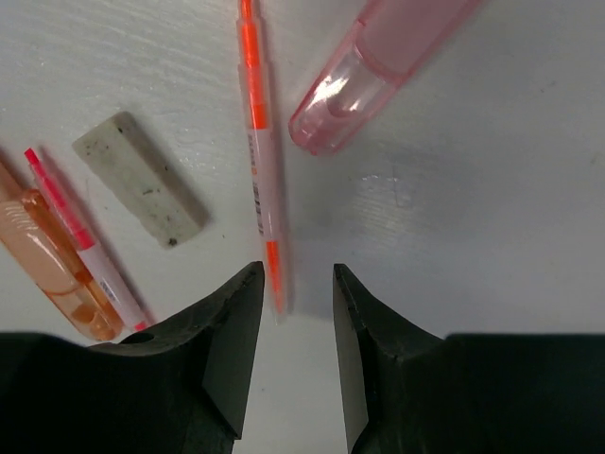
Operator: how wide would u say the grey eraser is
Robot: 2.3 cm.
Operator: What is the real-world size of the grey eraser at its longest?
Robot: 5.3 cm.
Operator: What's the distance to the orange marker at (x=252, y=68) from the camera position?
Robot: 12.5 cm.
